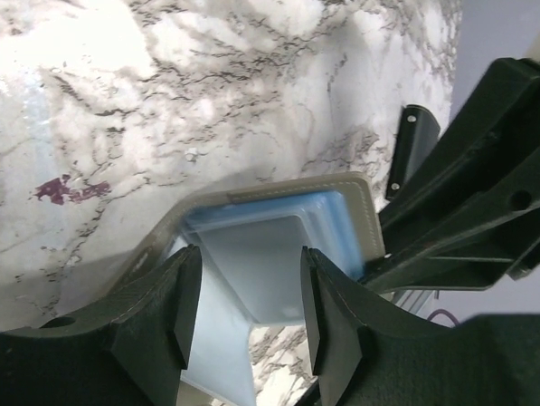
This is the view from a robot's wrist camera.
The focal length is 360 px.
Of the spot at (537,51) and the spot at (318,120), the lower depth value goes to the spot at (537,51).
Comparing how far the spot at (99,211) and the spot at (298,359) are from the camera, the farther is the spot at (298,359).
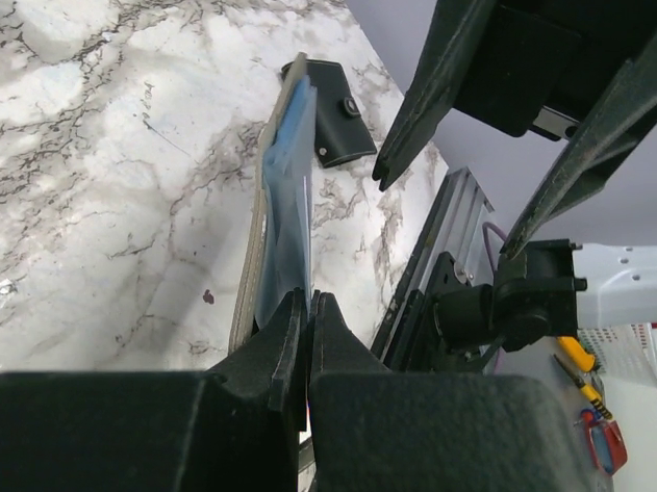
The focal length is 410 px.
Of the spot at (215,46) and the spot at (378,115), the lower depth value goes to the spot at (215,46).
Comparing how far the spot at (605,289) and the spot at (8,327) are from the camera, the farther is the spot at (605,289).
